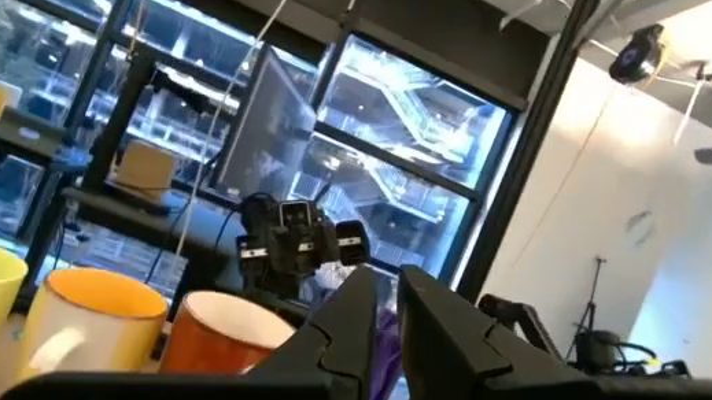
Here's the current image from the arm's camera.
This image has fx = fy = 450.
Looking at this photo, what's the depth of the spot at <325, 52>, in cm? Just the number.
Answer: 353
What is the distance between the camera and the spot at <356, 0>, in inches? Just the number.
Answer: 139
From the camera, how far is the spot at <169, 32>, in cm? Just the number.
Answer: 319
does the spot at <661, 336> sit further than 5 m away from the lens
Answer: nope
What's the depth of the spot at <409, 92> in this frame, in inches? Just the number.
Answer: 145
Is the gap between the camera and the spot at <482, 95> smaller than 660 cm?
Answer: yep
